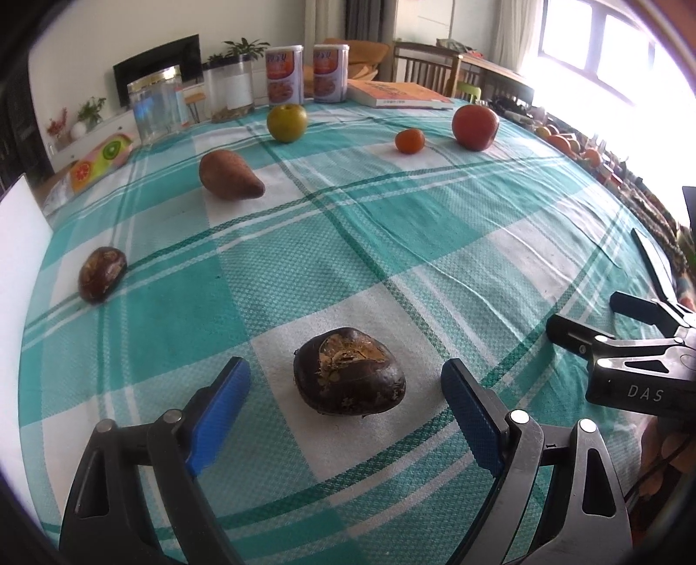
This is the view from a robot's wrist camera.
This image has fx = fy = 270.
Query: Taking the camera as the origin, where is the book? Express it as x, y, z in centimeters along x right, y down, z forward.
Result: (10.1, -35.9, 40.1)
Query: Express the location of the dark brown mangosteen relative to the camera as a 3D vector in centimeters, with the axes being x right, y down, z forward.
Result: (0.2, 3.0, 8.7)
